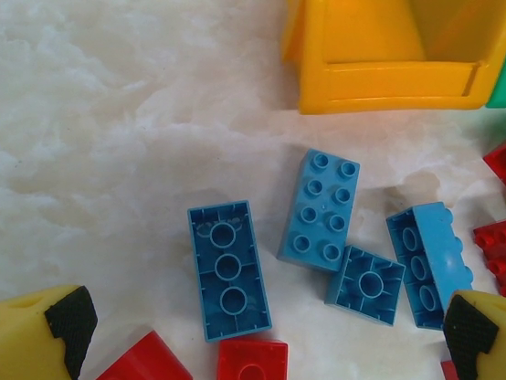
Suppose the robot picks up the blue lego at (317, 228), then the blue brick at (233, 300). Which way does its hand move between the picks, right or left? left
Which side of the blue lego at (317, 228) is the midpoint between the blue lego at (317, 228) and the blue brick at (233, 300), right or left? left
